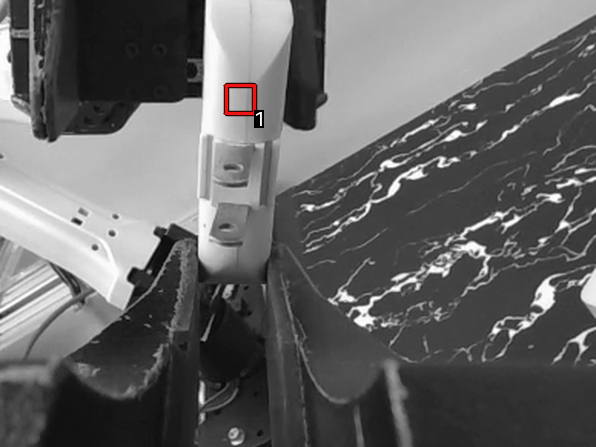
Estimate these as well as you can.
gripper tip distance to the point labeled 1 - 5.1 cm
